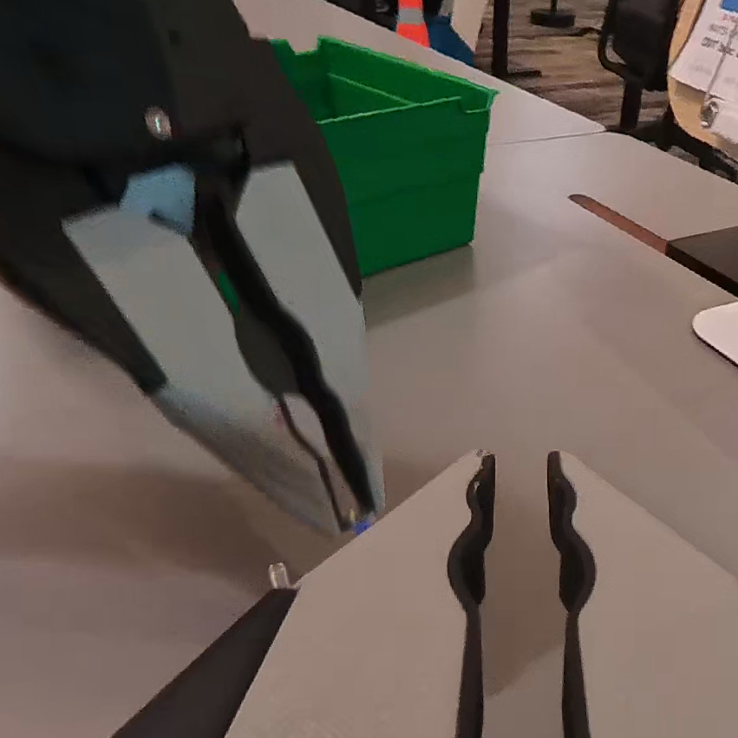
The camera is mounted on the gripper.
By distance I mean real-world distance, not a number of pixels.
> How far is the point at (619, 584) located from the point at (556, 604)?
0.185 metres
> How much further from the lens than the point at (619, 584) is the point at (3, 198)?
0.101 metres
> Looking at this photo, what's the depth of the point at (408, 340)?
0.442 metres
